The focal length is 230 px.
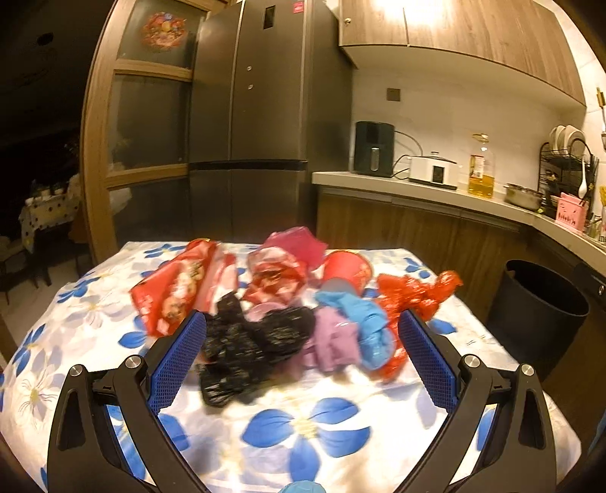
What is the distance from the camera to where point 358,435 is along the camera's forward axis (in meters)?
0.14

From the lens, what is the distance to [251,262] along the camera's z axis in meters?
0.31

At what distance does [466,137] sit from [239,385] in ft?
5.04

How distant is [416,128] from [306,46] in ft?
2.68

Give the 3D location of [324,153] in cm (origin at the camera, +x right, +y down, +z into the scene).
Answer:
(10.9, -44.3, 102.9)

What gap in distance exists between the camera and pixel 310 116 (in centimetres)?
84.0

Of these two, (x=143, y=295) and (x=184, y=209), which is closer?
(x=143, y=295)

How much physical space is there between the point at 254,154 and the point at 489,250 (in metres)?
1.05

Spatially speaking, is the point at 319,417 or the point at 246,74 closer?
the point at 319,417

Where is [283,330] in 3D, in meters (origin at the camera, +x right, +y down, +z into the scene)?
(-0.014, 0.066, 0.180)

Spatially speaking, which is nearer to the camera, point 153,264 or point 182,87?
point 153,264

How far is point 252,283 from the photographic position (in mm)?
291

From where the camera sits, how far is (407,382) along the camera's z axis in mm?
193

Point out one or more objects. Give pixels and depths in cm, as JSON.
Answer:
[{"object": "floral cloth", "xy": [303, 424], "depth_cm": 15.5}]

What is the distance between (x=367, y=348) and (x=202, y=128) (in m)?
1.21

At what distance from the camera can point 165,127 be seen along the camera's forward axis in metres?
1.04

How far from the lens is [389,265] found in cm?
49.5

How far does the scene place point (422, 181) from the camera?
3.228ft
